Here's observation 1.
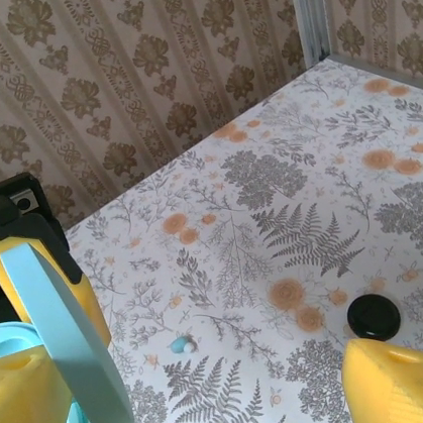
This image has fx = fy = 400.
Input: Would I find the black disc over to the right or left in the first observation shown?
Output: right
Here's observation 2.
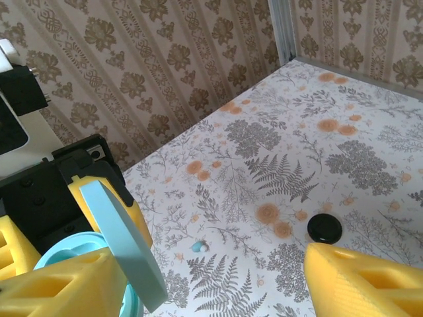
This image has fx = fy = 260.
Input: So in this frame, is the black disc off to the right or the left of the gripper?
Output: right
